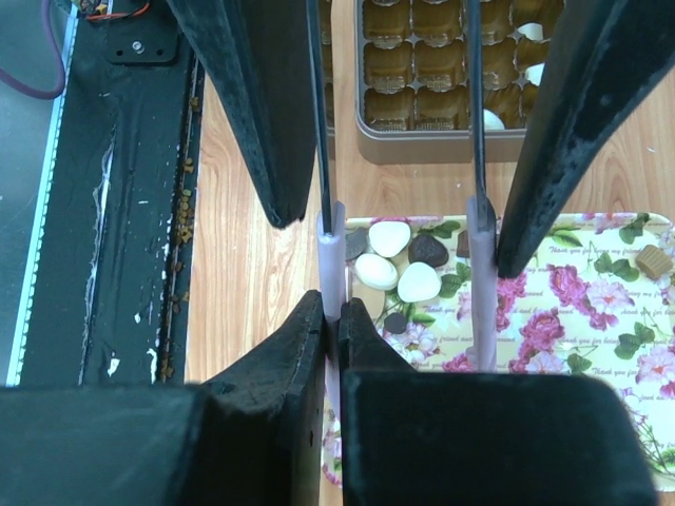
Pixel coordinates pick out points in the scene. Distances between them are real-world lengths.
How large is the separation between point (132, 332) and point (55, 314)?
71 millimetres

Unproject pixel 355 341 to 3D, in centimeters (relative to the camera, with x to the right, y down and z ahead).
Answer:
(0.4, 2.0, 10.3)

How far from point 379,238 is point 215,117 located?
0.198 m

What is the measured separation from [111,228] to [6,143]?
140 millimetres

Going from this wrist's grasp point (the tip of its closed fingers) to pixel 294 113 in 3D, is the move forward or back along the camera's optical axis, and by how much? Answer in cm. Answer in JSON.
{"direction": "back", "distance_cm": 5.1}

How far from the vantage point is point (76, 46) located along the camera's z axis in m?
0.454

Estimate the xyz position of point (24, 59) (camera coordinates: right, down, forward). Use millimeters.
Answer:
(-310, -192, 456)

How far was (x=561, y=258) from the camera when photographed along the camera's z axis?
1.226 feet

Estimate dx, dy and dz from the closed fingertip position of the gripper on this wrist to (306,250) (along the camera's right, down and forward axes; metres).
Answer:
(-0.026, -0.020, 0.248)

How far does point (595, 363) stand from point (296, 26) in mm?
367

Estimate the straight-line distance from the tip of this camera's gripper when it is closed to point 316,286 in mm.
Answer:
243

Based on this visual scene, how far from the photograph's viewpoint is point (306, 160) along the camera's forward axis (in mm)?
110

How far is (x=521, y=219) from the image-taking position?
8.4 centimetres

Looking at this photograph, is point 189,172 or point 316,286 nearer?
point 316,286

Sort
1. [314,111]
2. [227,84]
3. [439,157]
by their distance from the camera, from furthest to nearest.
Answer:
[439,157] → [314,111] → [227,84]

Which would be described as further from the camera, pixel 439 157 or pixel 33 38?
pixel 33 38

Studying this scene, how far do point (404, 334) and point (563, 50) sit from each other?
32.0 cm

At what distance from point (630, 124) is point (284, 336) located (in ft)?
1.381

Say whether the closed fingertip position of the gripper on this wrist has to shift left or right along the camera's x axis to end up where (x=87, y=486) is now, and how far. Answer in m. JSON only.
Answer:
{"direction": "left", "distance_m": 0.016}

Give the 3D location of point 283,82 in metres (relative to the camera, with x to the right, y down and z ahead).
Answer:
(-0.011, -0.033, 0.089)

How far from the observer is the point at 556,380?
0.034 metres

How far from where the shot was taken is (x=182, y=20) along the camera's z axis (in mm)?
74

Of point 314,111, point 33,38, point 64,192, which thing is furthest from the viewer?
point 33,38

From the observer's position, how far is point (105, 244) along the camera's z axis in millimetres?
413

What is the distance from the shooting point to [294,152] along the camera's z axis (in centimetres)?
10.2

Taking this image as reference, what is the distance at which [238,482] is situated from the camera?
0.048 m

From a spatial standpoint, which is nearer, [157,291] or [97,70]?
[157,291]
